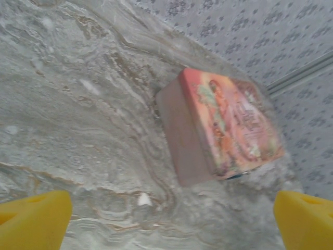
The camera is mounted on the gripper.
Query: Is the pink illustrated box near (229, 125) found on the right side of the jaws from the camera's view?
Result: Yes.
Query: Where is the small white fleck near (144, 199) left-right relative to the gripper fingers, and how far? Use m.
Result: 0.037m to the left.
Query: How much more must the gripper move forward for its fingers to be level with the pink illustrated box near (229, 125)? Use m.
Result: 0.236m.
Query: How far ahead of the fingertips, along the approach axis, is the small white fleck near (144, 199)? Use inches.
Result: 5.6in.
